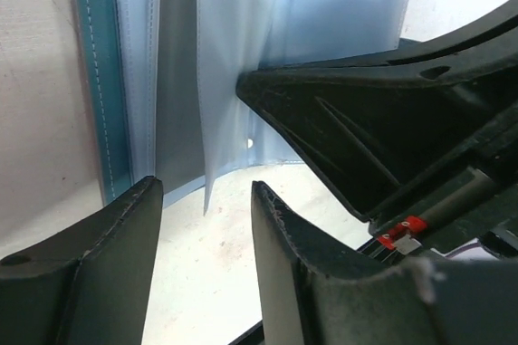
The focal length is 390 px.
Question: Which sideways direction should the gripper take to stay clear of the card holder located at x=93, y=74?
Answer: Right

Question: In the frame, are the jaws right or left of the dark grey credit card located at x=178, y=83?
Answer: Right

